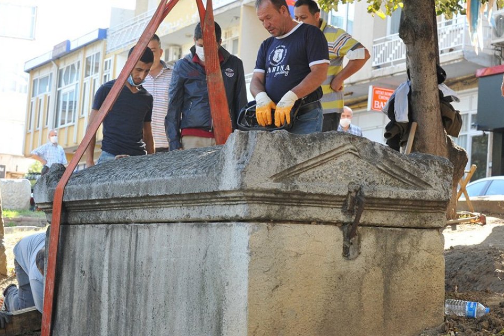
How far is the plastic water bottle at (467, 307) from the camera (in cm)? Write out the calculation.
Edges: (444, 306), (489, 312)
True size ≈ 21.7 cm
Size in pixels = √((489 − 444)² + (312 − 306)²) = 45 px
Focal length ≈ 800 px
Distance from the camera = focal length × true size ÷ size in pixels = 800 × 21.7 ÷ 45 = 385.8 cm
